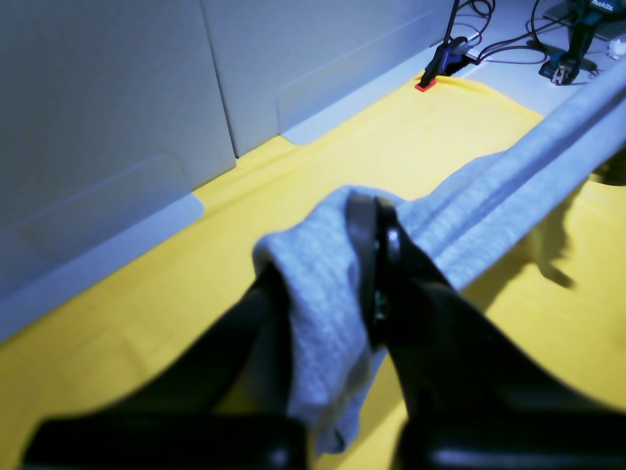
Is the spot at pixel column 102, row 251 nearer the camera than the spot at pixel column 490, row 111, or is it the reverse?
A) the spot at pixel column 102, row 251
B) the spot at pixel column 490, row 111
A)
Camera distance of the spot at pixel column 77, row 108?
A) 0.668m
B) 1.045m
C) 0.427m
C)
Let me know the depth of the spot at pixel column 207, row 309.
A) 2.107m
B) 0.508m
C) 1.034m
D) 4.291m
B)
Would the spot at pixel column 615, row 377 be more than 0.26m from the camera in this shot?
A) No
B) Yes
B)
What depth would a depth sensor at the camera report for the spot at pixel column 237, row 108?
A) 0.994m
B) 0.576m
B)
